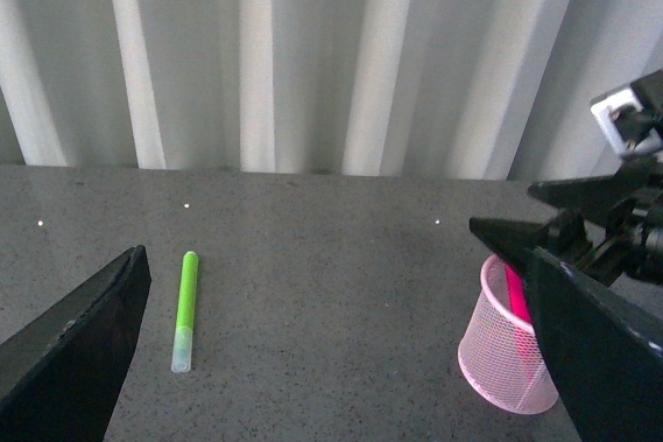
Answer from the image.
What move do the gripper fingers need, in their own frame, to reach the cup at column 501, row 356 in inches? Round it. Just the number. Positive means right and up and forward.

+6, -9, +6

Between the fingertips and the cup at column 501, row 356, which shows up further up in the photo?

the fingertips

